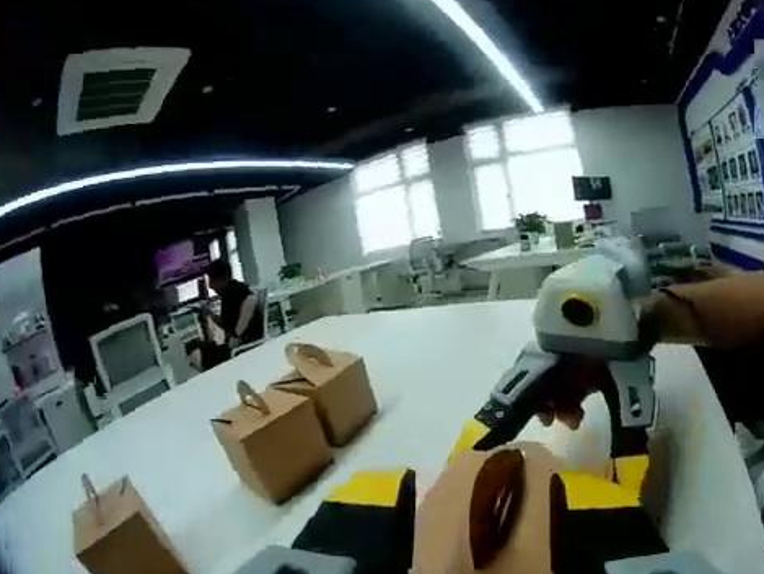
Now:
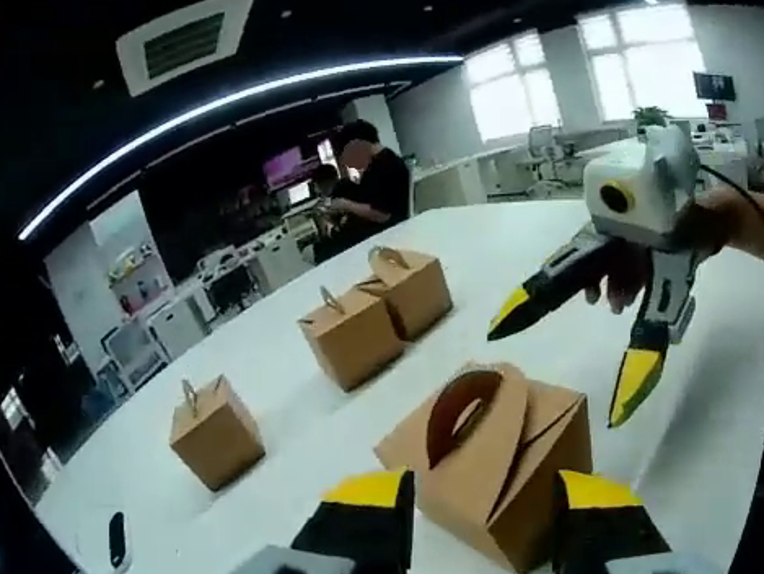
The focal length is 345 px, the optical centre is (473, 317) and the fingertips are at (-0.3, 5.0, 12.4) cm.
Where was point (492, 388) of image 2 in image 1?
[517, 473]
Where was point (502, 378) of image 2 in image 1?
[524, 458]
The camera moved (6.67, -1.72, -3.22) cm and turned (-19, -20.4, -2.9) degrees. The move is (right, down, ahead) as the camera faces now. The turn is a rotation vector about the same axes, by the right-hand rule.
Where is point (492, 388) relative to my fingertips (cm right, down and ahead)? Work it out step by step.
In image 1: (517, 473)
Lens distortion: small
Without the rotation = (517, 473) rotated by (19, 20.4, 2.9) degrees = (638, 363)
Shift in x = 638 - 492 = 146 px
Pixels from centre = 638 - 473 = 165 px
Depth = (focal length × move right - pixels from centre × move ahead) / shift = (345 × 6.67 - 165 × (-3.22)) / 146 = (2301.15 - (-531.3)) / 146 = 2832.45 / 146 = 19.4 cm
Right of the camera = (x - centre x) × depth / focal length = (492 - 473) × 19.4 / 345 = 1.1 cm
Down from the camera = (y - centre y) × depth / focal length = (388 - 317) × 19.4 / 345 = 4.0 cm
From the fingertips = (right, down, depth) - fingertips = (1.1, 4.0, 19.4) - (-0.3, 5.0, 12.4) = (1.4, -1.0, 7.0) cm
Between the fingers? no
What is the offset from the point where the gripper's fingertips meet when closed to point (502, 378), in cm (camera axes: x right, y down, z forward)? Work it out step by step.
In image 1: (524, 458)
Lens distortion: small
Without the rotation = (524, 458) rotated by (19, 20.4, 2.9) degrees = (648, 350)
Shift in x = 648 - 502 = 146 px
Pixels from centre = 648 - 473 = 175 px
Depth = (focal length × move right - pixels from centre × move ahead) / shift = (345 × 6.67 - 175 × (-3.22)) / 146 = (2301.15 - (-563.5)) / 146 = 2864.65 / 146 = 19.6 cm
Right of the camera = (x - centre x) × depth / focal length = (502 - 473) × 19.6 / 345 = 1.6 cm
Down from the camera = (y - centre y) × depth / focal length = (378 - 317) × 19.6 / 345 = 3.5 cm
From the fingertips = (right, down, depth) - fingertips = (1.6, 3.5, 19.6) - (-0.3, 5.0, 12.4) = (1.9, -1.5, 7.2) cm
Between the fingers? no
